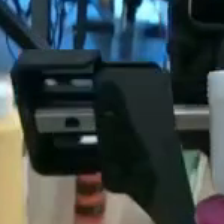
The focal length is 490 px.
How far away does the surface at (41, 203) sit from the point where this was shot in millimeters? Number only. 575
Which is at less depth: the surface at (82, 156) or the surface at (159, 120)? surface at (159, 120)
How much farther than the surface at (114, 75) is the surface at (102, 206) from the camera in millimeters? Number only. 351
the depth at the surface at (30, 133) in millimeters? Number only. 216
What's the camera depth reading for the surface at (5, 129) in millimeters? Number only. 453
